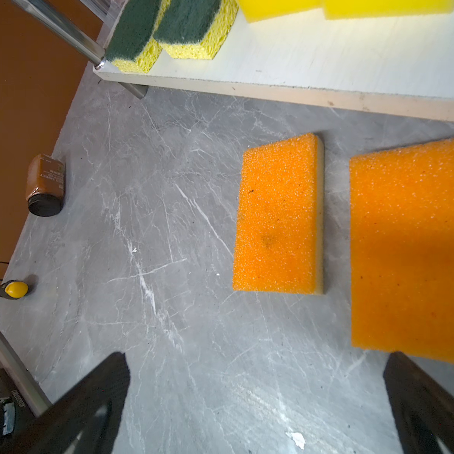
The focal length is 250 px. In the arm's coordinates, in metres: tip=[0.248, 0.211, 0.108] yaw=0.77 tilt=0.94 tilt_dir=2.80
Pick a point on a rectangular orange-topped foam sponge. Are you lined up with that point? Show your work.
Rectangular orange-topped foam sponge: at (423, 294)
Where the gripper would land, going straight down: (331, 343)
Offset right in the picture ≈ 0.059 m
Offset up in the picture ≈ 0.026 m
Picture right, in the arm's axes = (cos(yaw), sin(yaw)) = (cos(0.77), sin(0.77)) = (0.718, 0.696)
Picture up, in the arm's axes = (-sin(yaw), cos(yaw)) = (-0.696, 0.718)
Move = offset right × picture right + offset up × picture up = 0.059 × (0.718, 0.696) + 0.026 × (-0.696, 0.718) = (0.024, 0.060) m
Goal = tip + move = (0.248, 0.211) + (0.024, 0.060) = (0.272, 0.271) m
Length of the move = √(0.024² + 0.060²) = 0.065 m
Lined up (within 0.02 m)? 0.065 ≥ 0.02, so no
